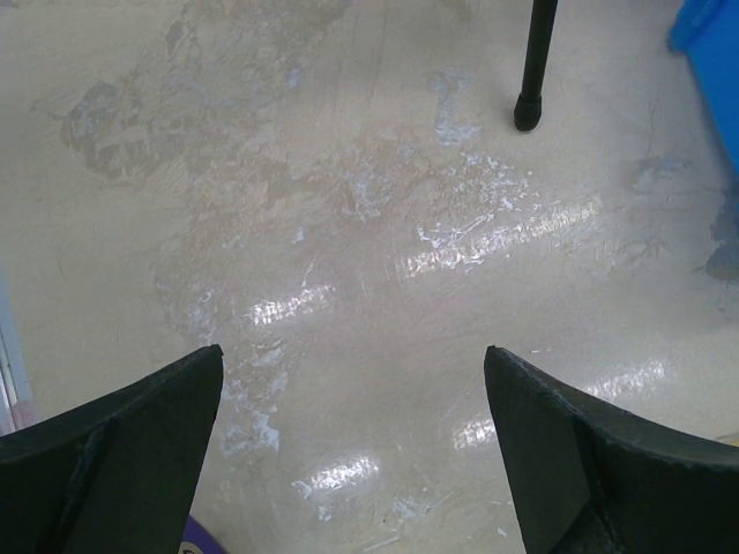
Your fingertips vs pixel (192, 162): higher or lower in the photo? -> Lower
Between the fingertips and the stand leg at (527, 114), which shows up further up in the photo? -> The stand leg at (527, 114)
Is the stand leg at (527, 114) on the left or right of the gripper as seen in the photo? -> Right
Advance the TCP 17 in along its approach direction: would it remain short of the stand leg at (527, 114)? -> No
